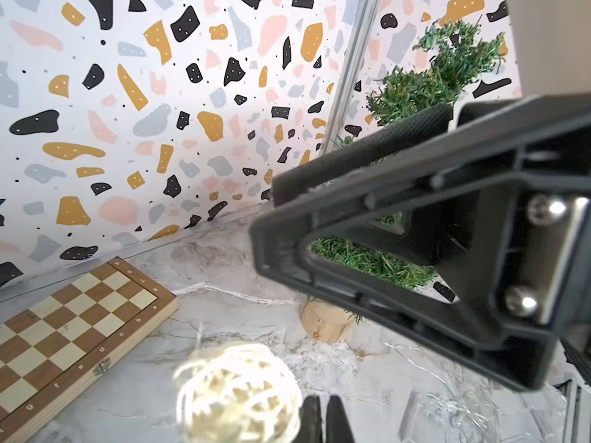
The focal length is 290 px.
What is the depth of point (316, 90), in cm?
65.9
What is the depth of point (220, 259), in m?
0.55
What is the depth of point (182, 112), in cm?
47.5
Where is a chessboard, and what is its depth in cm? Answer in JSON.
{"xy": [16, 375], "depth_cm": 32.1}
